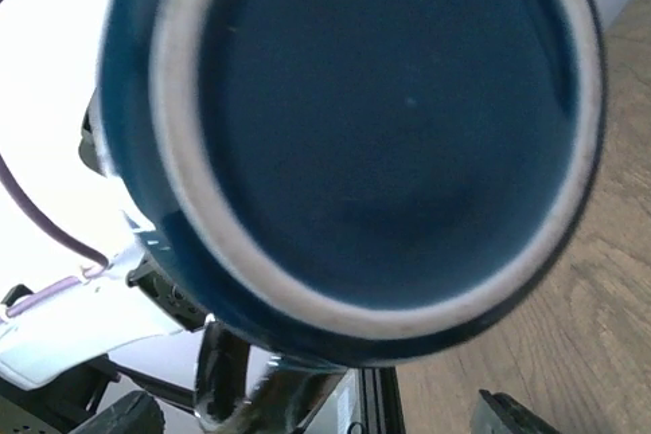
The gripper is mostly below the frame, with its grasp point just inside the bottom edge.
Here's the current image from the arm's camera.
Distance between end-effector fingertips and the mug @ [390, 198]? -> 4.3 cm
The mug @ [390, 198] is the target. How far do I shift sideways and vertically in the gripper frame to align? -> right 1.1 cm, then up 4.1 cm
